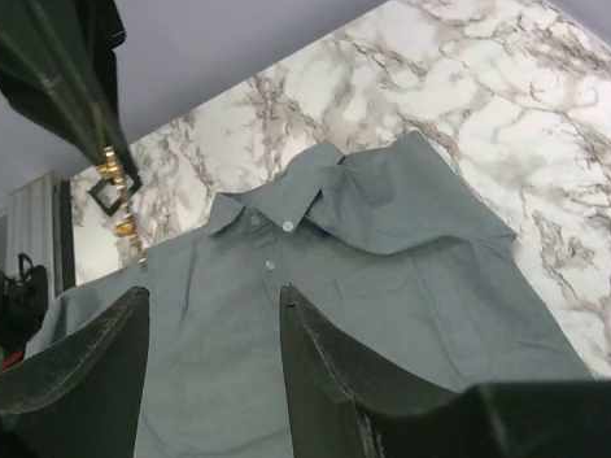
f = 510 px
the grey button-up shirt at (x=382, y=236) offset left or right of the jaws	right by 16.1 cm
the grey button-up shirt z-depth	52.8 cm
